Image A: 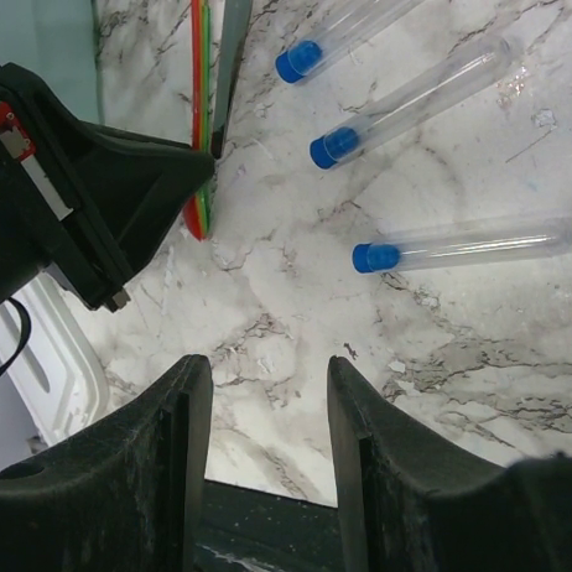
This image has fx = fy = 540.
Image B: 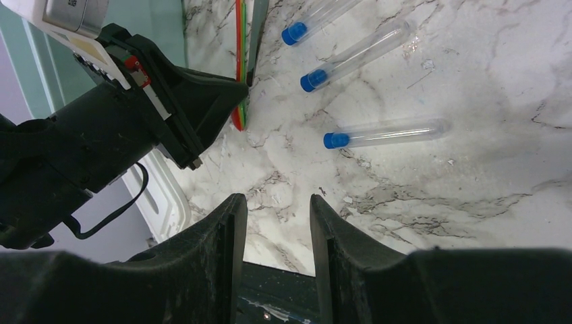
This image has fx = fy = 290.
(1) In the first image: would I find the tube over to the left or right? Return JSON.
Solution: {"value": "right"}
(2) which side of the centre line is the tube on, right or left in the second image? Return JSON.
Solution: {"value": "right"}
